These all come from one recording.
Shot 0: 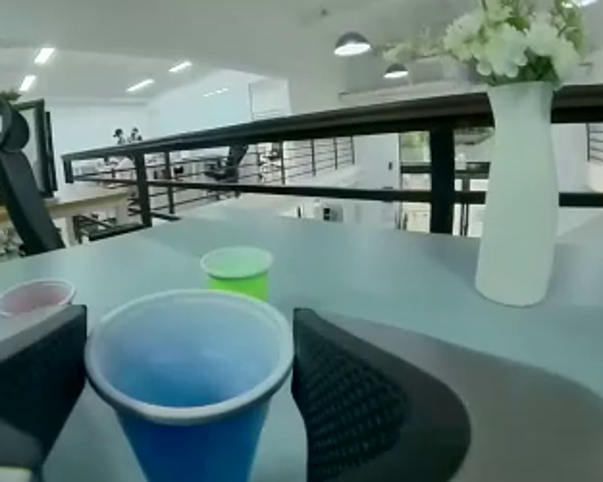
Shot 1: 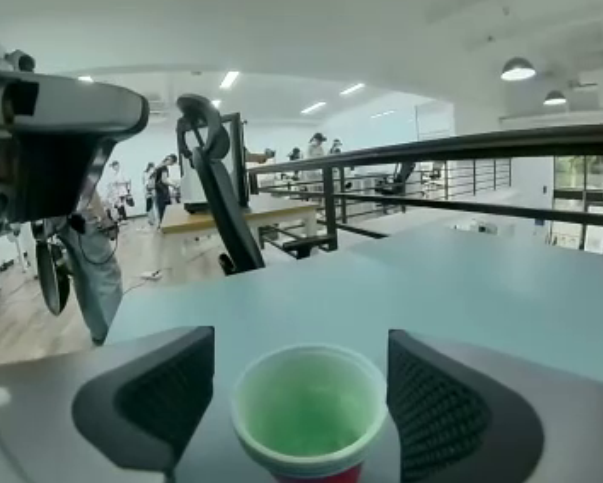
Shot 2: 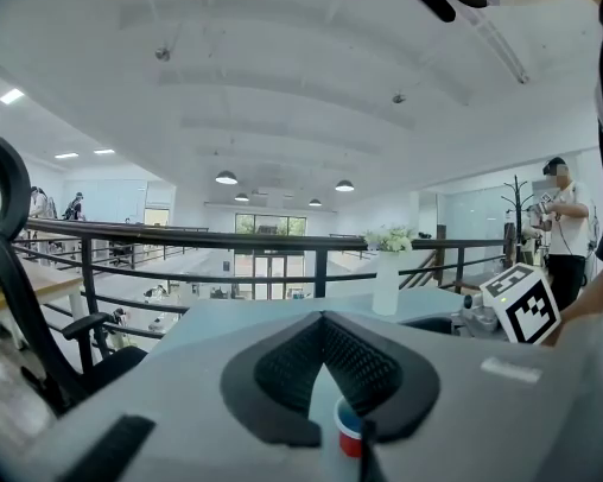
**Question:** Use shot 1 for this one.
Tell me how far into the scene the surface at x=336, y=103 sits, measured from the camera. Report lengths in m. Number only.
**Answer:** 5.03

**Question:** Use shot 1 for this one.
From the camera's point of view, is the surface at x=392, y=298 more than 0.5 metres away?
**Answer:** no

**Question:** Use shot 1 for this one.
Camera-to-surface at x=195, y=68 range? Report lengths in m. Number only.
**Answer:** 2.29

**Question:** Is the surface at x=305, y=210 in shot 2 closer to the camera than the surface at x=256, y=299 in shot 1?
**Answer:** no

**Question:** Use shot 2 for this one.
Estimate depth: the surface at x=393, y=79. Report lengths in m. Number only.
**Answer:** 2.06

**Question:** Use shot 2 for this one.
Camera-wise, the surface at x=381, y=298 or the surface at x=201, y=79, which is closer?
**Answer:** surface at x=381, y=298

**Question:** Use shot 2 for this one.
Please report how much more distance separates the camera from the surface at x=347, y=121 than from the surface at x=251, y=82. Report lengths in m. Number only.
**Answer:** 0.94

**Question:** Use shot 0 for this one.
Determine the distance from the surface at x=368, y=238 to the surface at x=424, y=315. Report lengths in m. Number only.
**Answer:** 0.28

